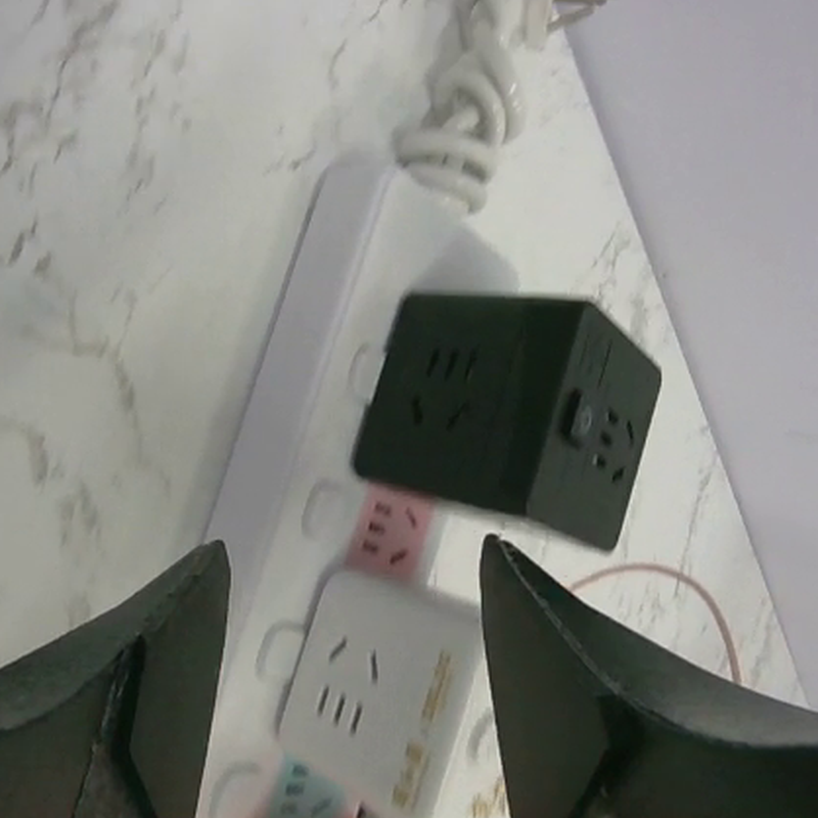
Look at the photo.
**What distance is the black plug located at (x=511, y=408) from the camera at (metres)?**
0.195 metres

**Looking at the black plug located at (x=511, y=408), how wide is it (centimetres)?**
7.8 centimetres

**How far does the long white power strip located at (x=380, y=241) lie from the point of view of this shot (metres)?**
0.216 metres

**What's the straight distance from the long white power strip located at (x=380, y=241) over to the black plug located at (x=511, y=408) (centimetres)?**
6.2 centimetres

